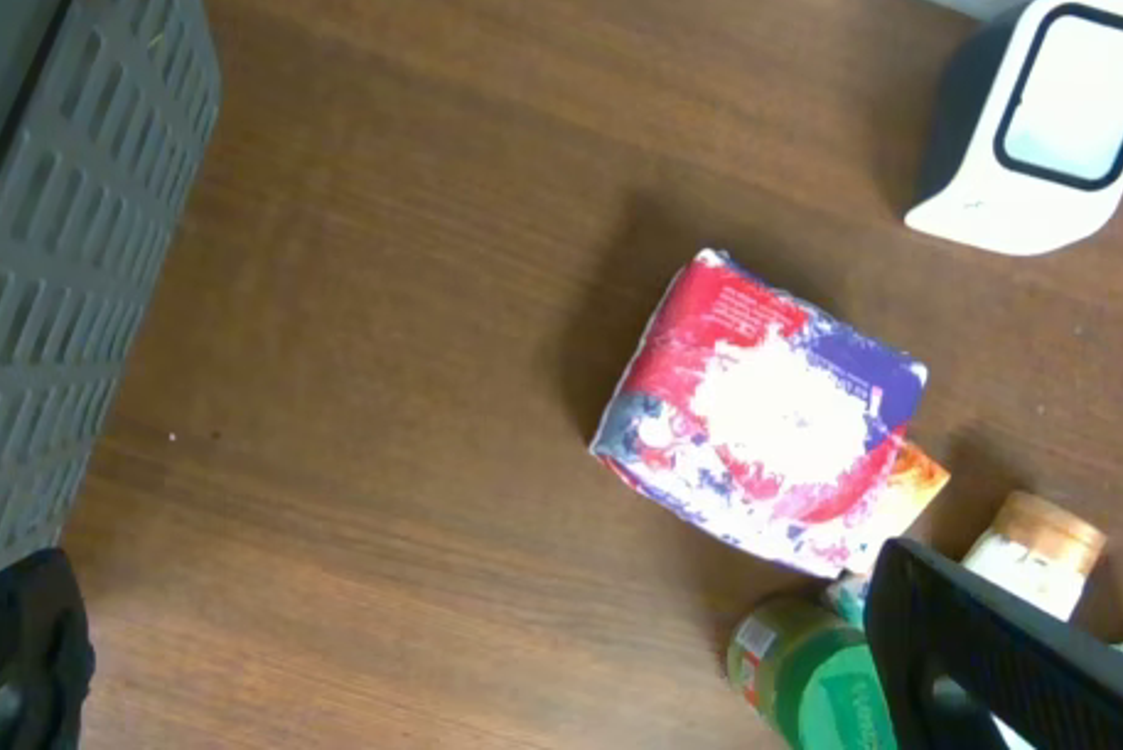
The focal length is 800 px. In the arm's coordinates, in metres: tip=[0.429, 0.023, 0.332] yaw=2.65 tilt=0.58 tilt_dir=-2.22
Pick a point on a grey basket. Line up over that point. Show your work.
Grey basket: pixel (33, 168)
Going straight down, the gripper lands at: (415, 441)
Gap right in the image ≈ -0.109 m
Gap up in the image ≈ 0.083 m
Image right, in the arm's axes = (cos(yaw), sin(yaw)) = (cos(2.65), sin(2.65)) = (-0.882, 0.472)
Image up, in the arm's axes = (-sin(yaw), cos(yaw)) = (-0.472, -0.882)
Move = gap right × image right + gap up × image up = -0.109 × (-0.882, 0.472) + 0.083 × (-0.472, -0.882) = (0.057, -0.125) m
Goal = tip + move = (0.429, 0.023) + (0.057, -0.125) = (0.486, -0.102) m
Length of the move = √(0.057² + (-0.125)²) = 0.137 m
Lined up before moving (within 0.02 m)? 0.137 ≥ 0.02, so no
